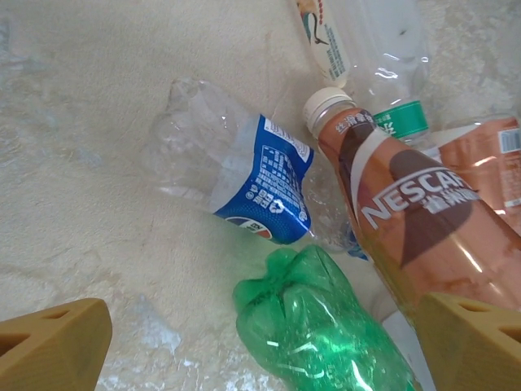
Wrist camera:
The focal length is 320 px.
Operator: Which side of the image would the brown Nescafe bottle at pixel 407,220 move toward on its way to the green bottle at pixel 317,326, the left or the right?
Robot: left
Operator: In image coordinates, must the brown Nescafe bottle at pixel 407,220 move up or down to reach the green bottle at pixel 317,326?
Robot: down
